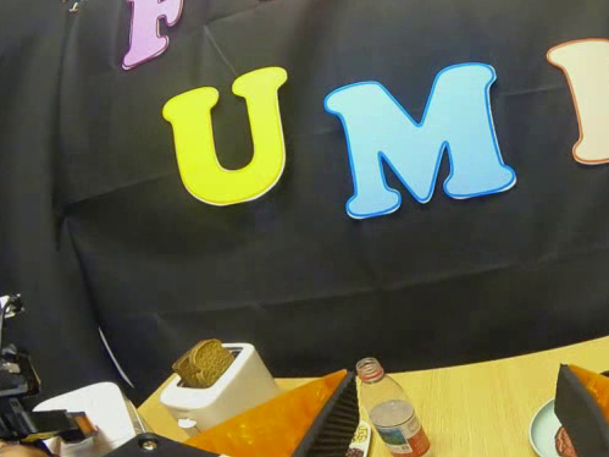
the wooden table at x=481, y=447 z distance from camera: 0.44 m
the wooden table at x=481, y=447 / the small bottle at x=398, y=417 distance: 0.15 m
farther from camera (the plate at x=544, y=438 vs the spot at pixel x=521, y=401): the spot at pixel x=521, y=401
